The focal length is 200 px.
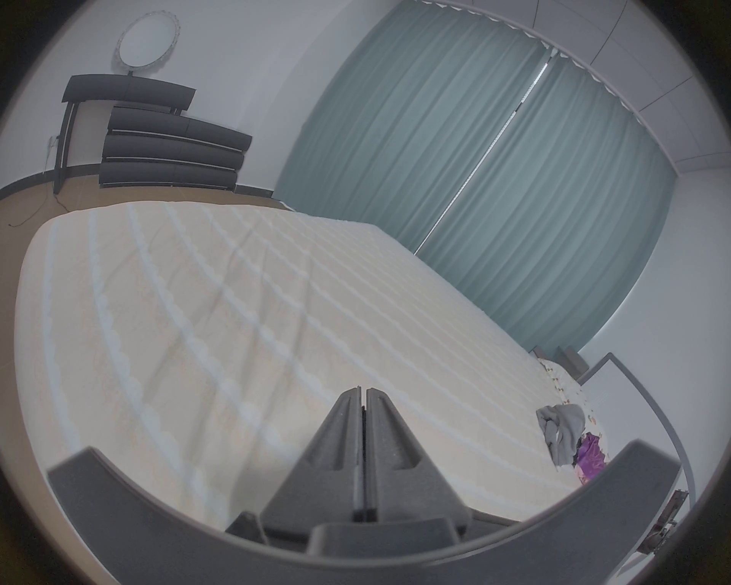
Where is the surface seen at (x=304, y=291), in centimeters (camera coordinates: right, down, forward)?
(-10.6, -0.3, 33.9)

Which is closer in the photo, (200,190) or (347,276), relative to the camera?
(347,276)

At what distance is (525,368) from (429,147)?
5.111 feet

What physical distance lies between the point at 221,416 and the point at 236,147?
1996 mm

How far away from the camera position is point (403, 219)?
1450 millimetres

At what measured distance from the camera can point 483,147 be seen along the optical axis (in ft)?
3.557

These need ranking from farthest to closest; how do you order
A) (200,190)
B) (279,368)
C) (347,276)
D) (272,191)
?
(272,191) > (200,190) > (347,276) > (279,368)

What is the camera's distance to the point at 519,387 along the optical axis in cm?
52.7

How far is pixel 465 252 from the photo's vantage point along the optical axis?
133.6 centimetres

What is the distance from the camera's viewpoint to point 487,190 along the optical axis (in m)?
1.169

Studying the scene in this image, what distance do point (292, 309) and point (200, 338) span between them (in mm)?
136

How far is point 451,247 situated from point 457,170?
1.911 ft

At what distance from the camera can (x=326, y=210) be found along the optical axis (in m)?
1.701

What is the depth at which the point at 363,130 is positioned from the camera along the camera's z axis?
1.370 m

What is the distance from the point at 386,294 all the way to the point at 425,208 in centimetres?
114.0

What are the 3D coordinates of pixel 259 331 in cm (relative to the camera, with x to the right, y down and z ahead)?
(-13.0, 4.8, 22.5)

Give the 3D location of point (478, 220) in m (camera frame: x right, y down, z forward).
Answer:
(0.819, -0.521, 1.249)

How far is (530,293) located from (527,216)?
1.882ft

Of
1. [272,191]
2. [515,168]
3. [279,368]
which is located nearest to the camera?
[279,368]

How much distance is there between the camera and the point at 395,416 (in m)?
0.070

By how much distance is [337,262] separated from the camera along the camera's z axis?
49.9cm

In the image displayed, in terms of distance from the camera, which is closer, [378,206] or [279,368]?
[279,368]

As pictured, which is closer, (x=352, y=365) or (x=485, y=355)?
(x=352, y=365)
